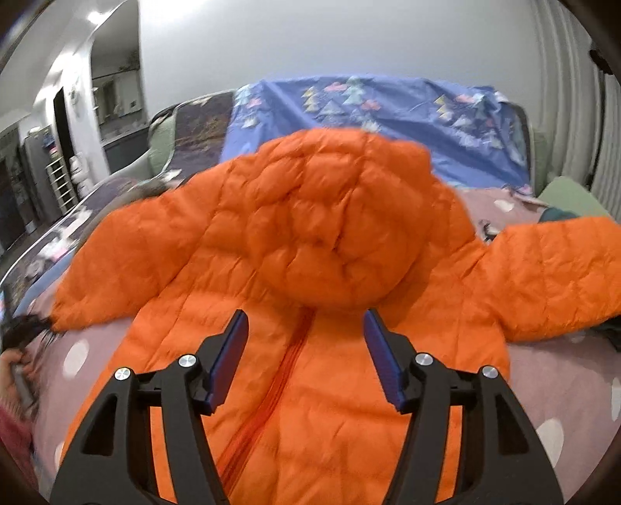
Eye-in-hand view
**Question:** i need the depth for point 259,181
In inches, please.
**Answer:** 9.3

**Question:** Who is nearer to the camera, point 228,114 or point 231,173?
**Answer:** point 231,173

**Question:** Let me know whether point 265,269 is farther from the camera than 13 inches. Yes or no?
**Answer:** no

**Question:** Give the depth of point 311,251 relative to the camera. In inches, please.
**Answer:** 8.4

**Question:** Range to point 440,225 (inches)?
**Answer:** 10.2

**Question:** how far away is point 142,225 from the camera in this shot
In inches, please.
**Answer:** 10.5

